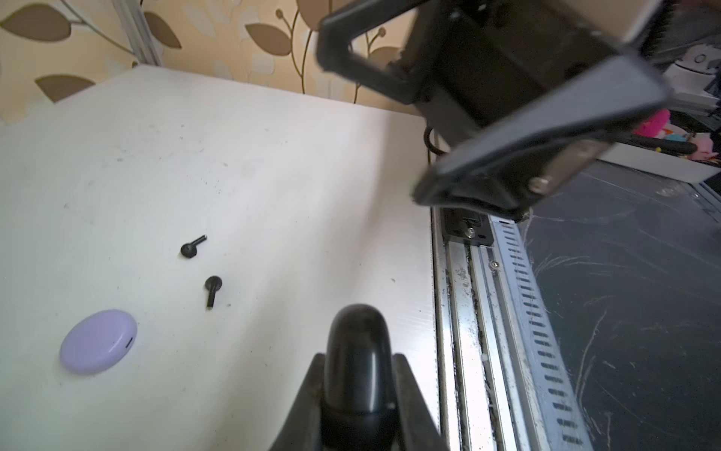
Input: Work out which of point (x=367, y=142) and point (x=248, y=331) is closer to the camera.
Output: Point (x=248, y=331).
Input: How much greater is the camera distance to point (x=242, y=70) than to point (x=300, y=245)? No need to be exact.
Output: Approx. 13 inches.
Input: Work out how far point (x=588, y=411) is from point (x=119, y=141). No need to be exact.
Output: Approx. 28 inches.
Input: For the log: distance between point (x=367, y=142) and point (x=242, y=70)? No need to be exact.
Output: Approx. 17 inches.
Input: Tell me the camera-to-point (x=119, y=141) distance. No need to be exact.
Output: Approx. 16 inches.
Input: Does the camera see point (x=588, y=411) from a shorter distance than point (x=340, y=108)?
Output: Yes.
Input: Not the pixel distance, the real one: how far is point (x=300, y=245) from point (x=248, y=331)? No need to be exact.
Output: Approx. 4 inches.
